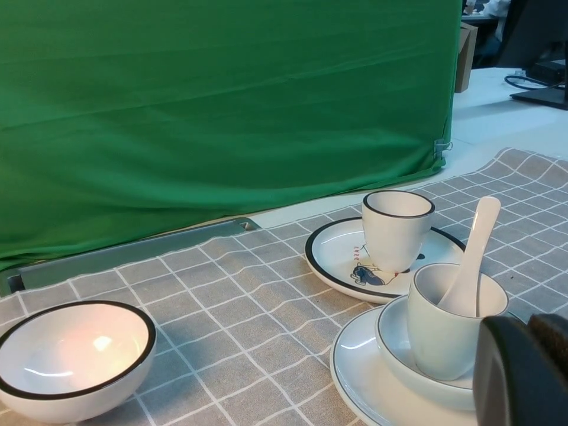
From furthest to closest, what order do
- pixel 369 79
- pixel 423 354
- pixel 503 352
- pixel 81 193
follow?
pixel 369 79 > pixel 81 193 > pixel 423 354 > pixel 503 352

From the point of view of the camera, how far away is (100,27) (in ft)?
1.851

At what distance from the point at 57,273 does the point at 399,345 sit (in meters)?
0.376

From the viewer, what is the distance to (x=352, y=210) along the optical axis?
0.764 metres

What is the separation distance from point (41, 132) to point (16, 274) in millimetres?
155

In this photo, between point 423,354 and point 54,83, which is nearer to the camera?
point 423,354

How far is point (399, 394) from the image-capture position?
1.398 feet

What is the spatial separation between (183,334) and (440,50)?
22.63 inches

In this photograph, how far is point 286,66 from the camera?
2.254ft

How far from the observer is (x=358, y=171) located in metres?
0.821

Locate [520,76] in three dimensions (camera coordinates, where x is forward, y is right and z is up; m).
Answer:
(1.740, 0.783, 0.451)

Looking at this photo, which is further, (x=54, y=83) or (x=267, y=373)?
(x=54, y=83)

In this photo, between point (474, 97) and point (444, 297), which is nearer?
point (444, 297)

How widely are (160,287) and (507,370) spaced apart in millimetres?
515

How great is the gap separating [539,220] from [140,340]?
1.911 ft

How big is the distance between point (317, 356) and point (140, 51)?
374 millimetres

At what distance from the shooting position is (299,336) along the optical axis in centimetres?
50.0

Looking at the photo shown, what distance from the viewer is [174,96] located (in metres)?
0.633

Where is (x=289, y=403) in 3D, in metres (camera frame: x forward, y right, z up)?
(0.423, 0.004, -0.151)

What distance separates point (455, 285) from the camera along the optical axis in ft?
1.386

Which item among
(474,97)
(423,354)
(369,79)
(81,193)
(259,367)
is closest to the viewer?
(423,354)

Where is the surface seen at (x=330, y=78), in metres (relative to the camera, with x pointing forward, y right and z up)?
(0.727, 0.063, 0.183)

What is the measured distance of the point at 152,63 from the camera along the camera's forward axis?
1.985 ft
